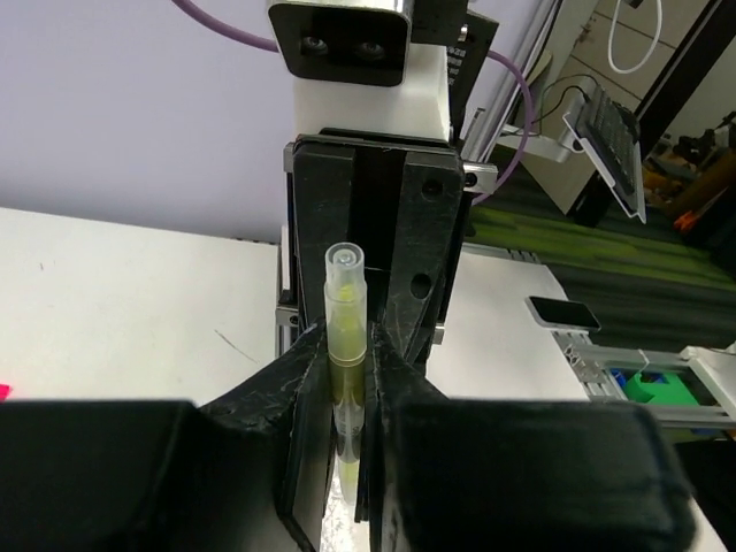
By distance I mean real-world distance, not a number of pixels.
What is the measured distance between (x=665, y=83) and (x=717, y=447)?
2.803 meters

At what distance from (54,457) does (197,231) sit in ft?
2.778

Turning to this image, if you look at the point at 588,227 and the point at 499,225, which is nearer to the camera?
the point at 499,225

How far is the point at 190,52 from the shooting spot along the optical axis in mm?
627

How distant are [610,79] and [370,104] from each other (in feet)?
12.060

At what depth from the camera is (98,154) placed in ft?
2.306

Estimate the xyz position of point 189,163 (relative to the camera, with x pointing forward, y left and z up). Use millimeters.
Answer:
(736, 293, 190)

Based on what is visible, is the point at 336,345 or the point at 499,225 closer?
the point at 336,345

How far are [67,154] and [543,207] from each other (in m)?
3.355

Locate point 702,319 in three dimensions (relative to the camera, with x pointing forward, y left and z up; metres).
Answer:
(2.892, -2.163, -0.254)

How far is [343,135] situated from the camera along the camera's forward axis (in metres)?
0.168

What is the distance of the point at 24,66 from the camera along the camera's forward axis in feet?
2.002

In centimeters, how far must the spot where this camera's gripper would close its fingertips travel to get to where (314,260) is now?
2.9

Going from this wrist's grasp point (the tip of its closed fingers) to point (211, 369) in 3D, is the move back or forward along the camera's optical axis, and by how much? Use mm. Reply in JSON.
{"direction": "forward", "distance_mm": 438}

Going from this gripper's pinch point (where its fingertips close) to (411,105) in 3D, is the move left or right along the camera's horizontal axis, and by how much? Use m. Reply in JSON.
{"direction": "right", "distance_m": 0.021}

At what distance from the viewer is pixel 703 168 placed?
4008mm

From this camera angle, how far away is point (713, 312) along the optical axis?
9.852 ft

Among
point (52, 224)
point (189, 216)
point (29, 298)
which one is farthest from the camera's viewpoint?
point (189, 216)

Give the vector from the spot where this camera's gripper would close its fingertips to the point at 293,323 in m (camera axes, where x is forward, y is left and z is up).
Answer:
(0.069, 0.030, -0.004)

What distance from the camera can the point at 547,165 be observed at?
3.691m

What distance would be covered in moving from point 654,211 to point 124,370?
4755 mm

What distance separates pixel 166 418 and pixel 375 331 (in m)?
0.097

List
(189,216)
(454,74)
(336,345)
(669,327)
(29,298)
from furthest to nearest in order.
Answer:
(669,327), (189,216), (29,298), (454,74), (336,345)

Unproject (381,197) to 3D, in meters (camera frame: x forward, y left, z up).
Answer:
(0.167, -0.005, 0.031)

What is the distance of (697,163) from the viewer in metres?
4.042

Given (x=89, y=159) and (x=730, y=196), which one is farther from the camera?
(x=730, y=196)

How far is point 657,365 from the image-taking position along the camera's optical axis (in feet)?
2.735
